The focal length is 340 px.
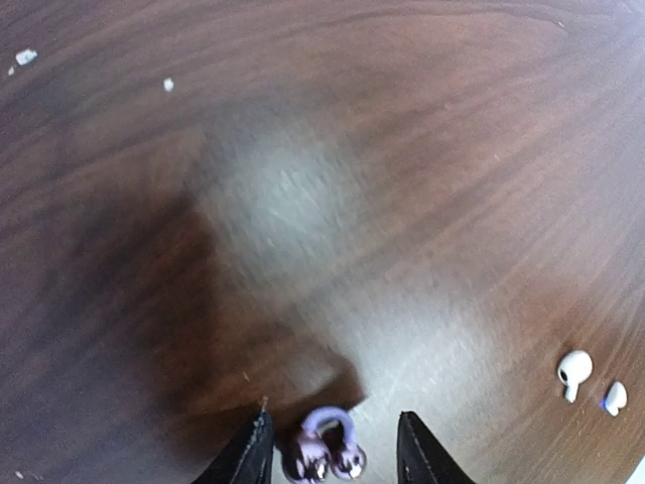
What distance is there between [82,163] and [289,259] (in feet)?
0.221

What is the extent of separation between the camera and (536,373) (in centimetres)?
13.5

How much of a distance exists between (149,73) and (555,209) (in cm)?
16.8

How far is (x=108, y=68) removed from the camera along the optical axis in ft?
0.247

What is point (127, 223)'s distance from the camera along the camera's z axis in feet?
0.267

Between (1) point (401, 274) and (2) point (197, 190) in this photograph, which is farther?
(1) point (401, 274)

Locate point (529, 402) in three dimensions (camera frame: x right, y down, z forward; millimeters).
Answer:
(97, 73, 135)

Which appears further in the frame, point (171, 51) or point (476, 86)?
point (476, 86)

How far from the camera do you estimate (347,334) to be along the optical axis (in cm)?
10.3

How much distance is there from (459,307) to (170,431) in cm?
10.6

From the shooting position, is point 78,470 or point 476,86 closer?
point 78,470

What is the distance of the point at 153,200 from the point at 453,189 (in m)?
0.096

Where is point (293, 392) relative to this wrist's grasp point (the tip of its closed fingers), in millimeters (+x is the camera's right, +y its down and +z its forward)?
(-13, -10, 5)

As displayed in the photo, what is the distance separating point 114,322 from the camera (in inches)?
3.19

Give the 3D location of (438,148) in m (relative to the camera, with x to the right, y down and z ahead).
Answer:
(0.037, -0.036, 0.110)

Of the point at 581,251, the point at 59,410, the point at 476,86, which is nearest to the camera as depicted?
the point at 59,410

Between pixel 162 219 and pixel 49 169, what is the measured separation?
1.56 inches

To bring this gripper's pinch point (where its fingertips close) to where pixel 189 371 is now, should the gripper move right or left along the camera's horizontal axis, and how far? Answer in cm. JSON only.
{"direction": "left", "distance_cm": 4.2}

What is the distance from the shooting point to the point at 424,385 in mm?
114

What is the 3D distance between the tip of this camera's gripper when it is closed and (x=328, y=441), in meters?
0.012

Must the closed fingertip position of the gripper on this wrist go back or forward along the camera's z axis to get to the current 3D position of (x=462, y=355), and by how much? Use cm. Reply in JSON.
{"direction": "forward", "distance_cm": 2.5}

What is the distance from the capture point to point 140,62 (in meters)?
0.078

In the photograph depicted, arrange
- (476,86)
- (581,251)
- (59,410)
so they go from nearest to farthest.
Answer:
(59,410) < (476,86) < (581,251)

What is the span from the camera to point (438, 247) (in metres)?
0.112

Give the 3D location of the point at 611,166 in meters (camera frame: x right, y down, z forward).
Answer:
(0.169, -0.052, 0.152)

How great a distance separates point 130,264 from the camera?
82 millimetres

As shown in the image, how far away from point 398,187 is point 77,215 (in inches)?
3.84
